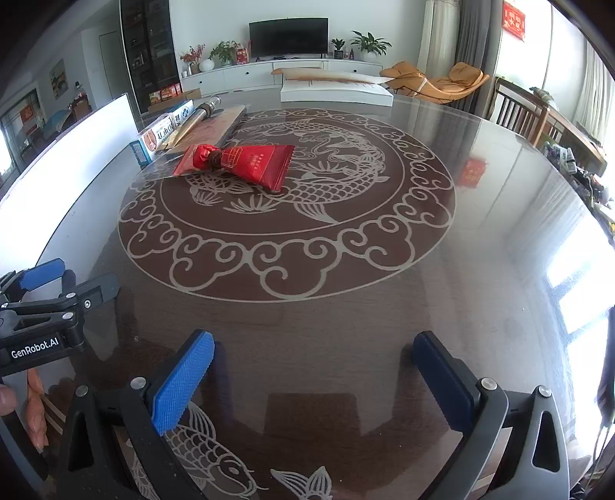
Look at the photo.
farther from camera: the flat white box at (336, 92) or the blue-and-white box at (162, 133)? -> the flat white box
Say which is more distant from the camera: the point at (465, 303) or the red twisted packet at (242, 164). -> the red twisted packet at (242, 164)
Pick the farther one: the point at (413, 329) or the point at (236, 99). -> the point at (236, 99)
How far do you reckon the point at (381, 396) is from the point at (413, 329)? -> approximately 4.1 centimetres
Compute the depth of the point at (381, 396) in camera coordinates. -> approximately 9.8 centimetres
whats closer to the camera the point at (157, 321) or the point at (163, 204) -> the point at (157, 321)
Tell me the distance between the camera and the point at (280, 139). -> approximately 24.8 centimetres
